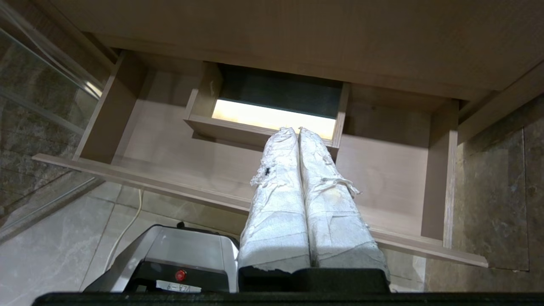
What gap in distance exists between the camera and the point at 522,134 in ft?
1.89

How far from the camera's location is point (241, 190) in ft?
2.44

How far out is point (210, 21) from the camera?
525 mm

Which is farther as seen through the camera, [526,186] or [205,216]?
[205,216]

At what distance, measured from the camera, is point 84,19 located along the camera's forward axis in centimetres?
60.6

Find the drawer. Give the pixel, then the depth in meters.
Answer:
(383,179), 0.724 meters

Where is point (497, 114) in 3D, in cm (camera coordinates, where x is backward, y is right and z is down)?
(-61.9, 50.1, -8.5)

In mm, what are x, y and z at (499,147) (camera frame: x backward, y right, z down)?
(-634, 518, -13)

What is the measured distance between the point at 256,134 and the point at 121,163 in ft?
1.39

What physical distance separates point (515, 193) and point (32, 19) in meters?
1.11

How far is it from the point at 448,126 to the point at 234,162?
1.763 feet

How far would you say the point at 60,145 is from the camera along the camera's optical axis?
1.02m

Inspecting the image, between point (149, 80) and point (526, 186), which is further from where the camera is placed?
point (149, 80)

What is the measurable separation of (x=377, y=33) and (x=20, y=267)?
126.2 cm

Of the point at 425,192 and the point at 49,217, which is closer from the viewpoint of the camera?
the point at 425,192

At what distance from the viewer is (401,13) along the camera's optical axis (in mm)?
420

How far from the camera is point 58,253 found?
0.92 metres

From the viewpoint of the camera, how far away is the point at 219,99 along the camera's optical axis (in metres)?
0.84
